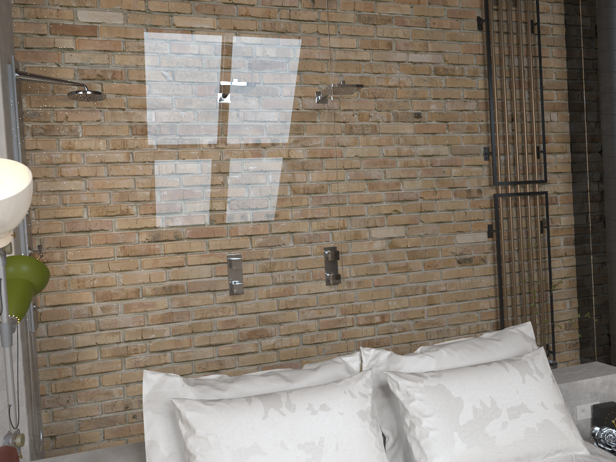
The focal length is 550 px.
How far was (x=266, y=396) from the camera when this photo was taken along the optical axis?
188cm

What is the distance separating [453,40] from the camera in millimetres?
2645

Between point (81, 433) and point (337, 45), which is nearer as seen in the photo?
point (81, 433)

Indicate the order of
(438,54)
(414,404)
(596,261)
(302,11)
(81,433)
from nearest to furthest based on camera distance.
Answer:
(414,404), (81,433), (302,11), (438,54), (596,261)

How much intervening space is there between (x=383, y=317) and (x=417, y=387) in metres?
0.54

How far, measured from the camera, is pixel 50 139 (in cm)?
210

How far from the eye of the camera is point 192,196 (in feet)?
7.44

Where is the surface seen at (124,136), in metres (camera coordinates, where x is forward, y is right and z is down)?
(2.19, -0.72, -0.37)

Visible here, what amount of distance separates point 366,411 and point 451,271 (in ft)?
3.20

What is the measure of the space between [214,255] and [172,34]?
2.98 ft

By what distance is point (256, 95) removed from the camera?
2349 millimetres

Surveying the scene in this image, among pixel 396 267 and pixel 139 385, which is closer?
pixel 139 385

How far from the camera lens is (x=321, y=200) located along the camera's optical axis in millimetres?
2441

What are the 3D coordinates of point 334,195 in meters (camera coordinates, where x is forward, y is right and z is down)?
(2.46, 0.12, -0.16)

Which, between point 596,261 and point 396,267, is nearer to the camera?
point 396,267

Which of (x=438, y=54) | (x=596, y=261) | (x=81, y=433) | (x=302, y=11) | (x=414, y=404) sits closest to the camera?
(x=414, y=404)

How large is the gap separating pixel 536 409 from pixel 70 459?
1.75m

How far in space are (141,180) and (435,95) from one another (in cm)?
140

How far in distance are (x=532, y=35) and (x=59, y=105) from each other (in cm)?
224

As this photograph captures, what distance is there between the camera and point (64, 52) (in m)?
2.12

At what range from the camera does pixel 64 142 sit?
2119 millimetres

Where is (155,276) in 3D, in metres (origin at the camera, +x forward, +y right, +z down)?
(2.22, -0.61, 0.18)

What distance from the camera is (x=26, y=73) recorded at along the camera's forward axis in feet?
6.82
